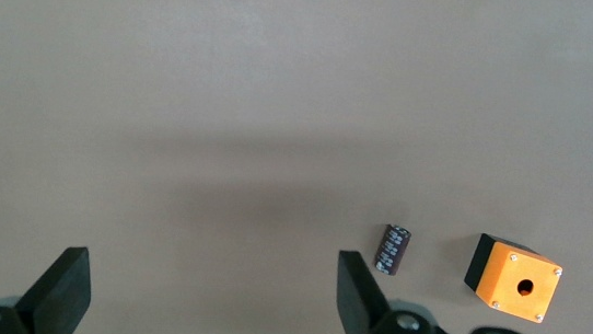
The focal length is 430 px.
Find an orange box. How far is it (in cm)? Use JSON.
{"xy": [511, 277], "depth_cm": 53.4}
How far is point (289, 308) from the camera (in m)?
0.600
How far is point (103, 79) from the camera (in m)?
0.575
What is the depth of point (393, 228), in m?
0.580
